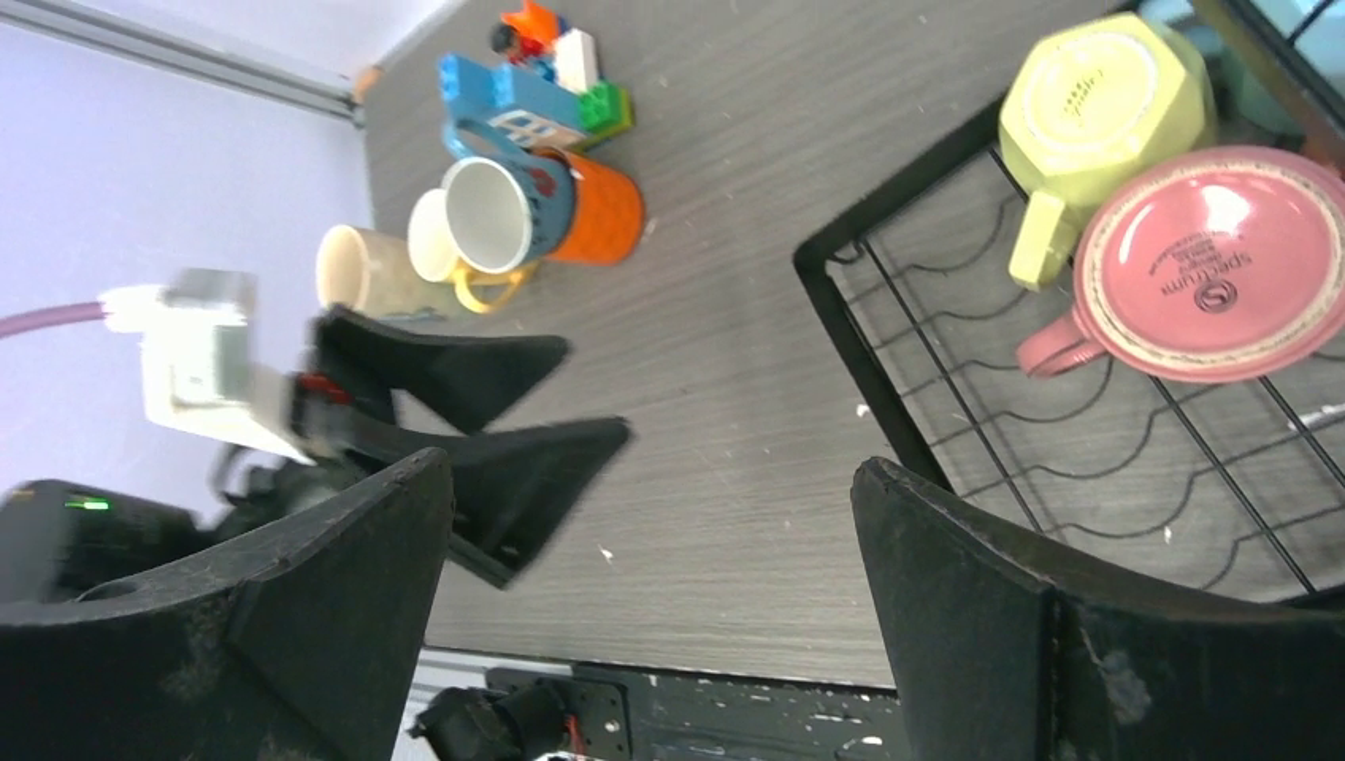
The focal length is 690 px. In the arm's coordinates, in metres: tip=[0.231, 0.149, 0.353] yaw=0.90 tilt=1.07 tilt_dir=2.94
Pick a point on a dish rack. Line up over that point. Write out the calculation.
Dish rack: pixel (1179, 476)
Spot straight below the gripper: (1005, 428)
Error right in the image: about 0.083 m
Error up in the image: about -0.022 m
Image right, in the arm's axes = (cos(yaw), sin(yaw)) = (cos(0.90), sin(0.90)) = (0.622, 0.783)
Image up, in the arm's axes = (-sin(yaw), cos(yaw)) = (-0.783, 0.622)
Move = error right * image right + error up * image up = 0.083 * (0.622, 0.783) + (-0.022) * (-0.783, 0.622) = (0.069, 0.051) m
New position = tip + move = (0.231, 0.149) + (0.069, 0.051) = (0.300, 0.200) m
Distance to move = sqrt(0.069^2 + 0.051^2) = 0.086 m
Already lined up (within 0.02 m)? 0.086 >= 0.02, so no
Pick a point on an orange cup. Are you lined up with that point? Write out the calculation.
Orange cup: pixel (605, 233)
Spot straight below the gripper: (1005, 428)
Error right in the image: about -0.289 m
Error up in the image: about 0.154 m
Image right, in the arm's axes = (cos(yaw), sin(yaw)) = (cos(0.90), sin(0.90)) = (0.622, 0.783)
Image up, in the arm's axes = (-sin(yaw), cos(yaw)) = (-0.783, 0.622)
Move = error right * image right + error up * image up = -0.289 * (0.622, 0.783) + 0.154 * (-0.783, 0.622) = (-0.300, -0.130) m
New position = tip + move = (0.231, 0.149) + (-0.300, -0.130) = (-0.069, 0.019) m
Distance to move = sqrt((-0.300)^2 + (-0.130)^2) = 0.327 m
Lined up (within 0.02 m)? 0.327 >= 0.02, so no
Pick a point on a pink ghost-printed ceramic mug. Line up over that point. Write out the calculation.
Pink ghost-printed ceramic mug: pixel (1212, 246)
Spot straight below the gripper: (1005, 428)
Error right in the image: about 0.097 m
Error up in the image: about 0.072 m
Image right, in the arm's axes = (cos(yaw), sin(yaw)) = (cos(0.90), sin(0.90)) = (0.622, 0.783)
Image up, in the arm's axes = (-sin(yaw), cos(yaw)) = (-0.783, 0.622)
Move = error right * image right + error up * image up = 0.097 * (0.622, 0.783) + 0.072 * (-0.783, 0.622) = (0.004, 0.121) m
New position = tip + move = (0.231, 0.149) + (0.004, 0.121) = (0.235, 0.270) m
Distance to move = sqrt(0.004^2 + 0.121^2) = 0.121 m
Already lined up (within 0.02 m)? 0.121 >= 0.02, so no
